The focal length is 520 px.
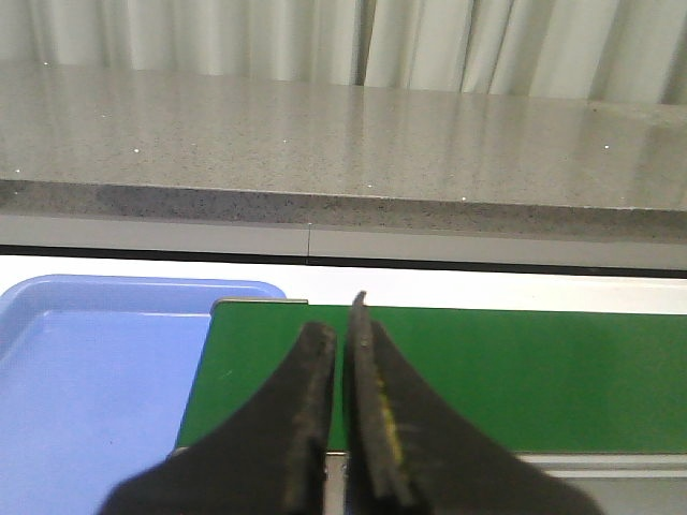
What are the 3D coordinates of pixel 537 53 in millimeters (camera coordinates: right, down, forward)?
(429, -402, 1181)

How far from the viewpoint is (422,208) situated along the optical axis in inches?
23.94

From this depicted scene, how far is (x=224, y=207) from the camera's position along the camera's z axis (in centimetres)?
59.8

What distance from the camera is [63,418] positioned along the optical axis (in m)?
0.40

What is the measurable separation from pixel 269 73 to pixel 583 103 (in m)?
0.69

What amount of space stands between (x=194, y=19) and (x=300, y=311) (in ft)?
2.82

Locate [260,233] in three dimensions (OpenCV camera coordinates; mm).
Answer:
(-100, 0, 623)

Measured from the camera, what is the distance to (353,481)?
8.6cm

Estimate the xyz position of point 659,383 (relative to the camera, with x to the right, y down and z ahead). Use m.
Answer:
(0.228, 0.108, 0.383)

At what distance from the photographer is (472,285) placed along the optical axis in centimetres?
62.5

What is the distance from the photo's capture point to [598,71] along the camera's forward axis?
1.17 m

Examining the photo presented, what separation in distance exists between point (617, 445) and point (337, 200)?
36.6 cm

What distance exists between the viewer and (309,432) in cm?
7.3

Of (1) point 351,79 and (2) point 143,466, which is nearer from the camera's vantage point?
(2) point 143,466

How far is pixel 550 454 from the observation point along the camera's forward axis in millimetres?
322

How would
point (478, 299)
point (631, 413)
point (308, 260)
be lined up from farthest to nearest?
1. point (308, 260)
2. point (478, 299)
3. point (631, 413)

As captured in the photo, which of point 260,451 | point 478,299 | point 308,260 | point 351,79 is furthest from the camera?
point 351,79

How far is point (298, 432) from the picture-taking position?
0.237ft

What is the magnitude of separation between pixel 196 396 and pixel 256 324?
81 mm

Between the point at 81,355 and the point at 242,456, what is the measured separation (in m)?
0.46

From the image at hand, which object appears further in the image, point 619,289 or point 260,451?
point 619,289

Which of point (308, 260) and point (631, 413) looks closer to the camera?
point (631, 413)

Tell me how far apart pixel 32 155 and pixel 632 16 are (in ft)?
3.90
